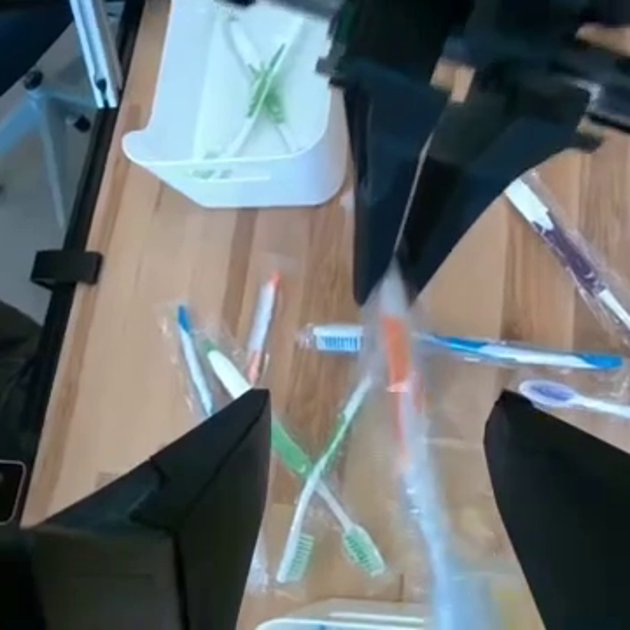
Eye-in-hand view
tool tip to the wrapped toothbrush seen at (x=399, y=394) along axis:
4.2cm
